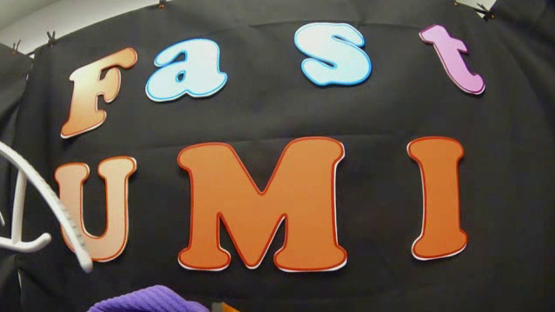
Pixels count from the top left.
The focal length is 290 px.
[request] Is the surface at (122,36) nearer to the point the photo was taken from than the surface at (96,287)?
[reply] No
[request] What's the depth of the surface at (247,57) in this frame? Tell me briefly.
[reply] Approximately 73.9 centimetres.
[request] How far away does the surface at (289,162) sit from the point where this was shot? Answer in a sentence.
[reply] The camera is 61.0 centimetres from the surface at (289,162).
